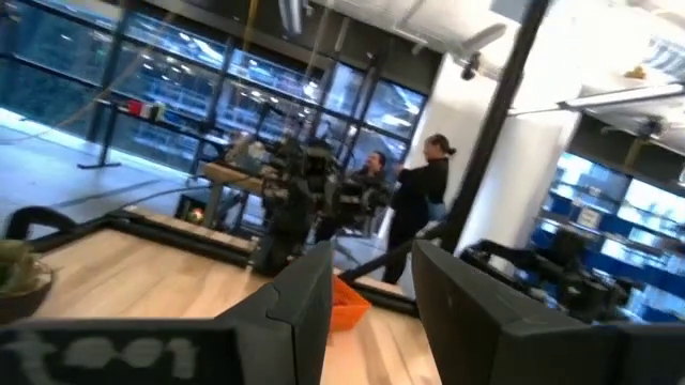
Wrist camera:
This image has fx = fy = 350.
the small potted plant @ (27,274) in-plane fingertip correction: Left: 35.7 cm, down: 15.2 cm.
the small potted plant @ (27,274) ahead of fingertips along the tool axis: 22.5 cm.
